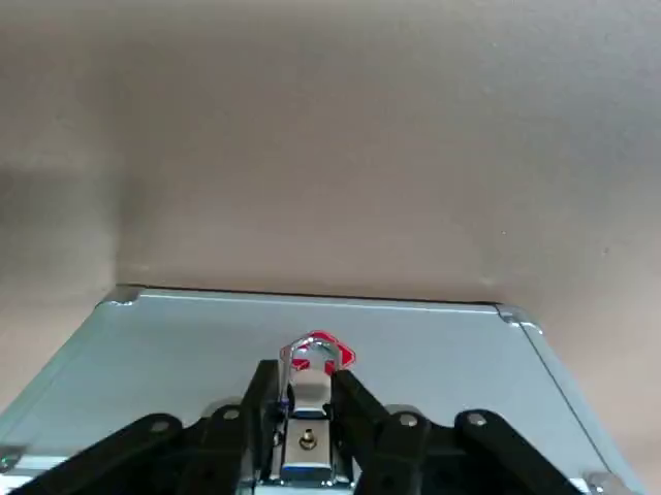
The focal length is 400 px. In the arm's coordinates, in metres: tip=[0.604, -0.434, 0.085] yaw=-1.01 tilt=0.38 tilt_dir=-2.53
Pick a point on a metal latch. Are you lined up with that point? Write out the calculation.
Metal latch: at (310, 403)
Spot straight below the gripper: (311, 382)
Error right in the image: about -0.001 m
Error up in the image: about -0.003 m
Image right, in the arm's axes = (cos(yaw), sin(yaw)) = (cos(-1.01), sin(-1.01)) = (0.532, -0.847)
Image up, in the arm's axes = (-sin(yaw), cos(yaw)) = (0.847, 0.532)
Move = error right * image right + error up * image up = -0.001 * (0.532, -0.847) + (-0.003) * (0.847, 0.532) = (-0.003, -0.001) m
Goal = tip + move = (0.604, -0.434) + (-0.003, -0.001) = (0.601, -0.435) m
Distance to move = sqrt((-0.003)^2 + (-0.001)^2) = 0.003 m
Lined up (within 0.02 m)? 0.003 < 0.02, so yes
